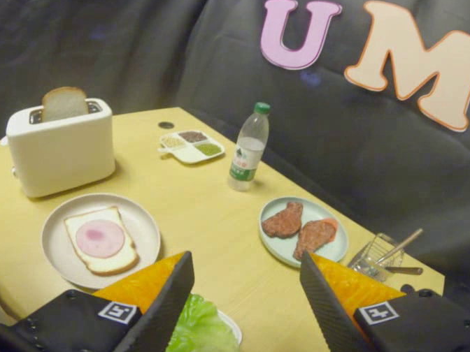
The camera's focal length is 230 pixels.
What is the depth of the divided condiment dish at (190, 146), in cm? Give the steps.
Actual size ≈ 18.9 cm
Edge pixels: (159, 147), (224, 147)
Apparent size = 224 − 159 = 65 px
Depth = focal length × actual size / apparent size = 230 × 18.9 / 65 = 66.9 cm
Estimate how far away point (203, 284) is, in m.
0.307
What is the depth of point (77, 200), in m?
0.310
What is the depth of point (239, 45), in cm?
69.8
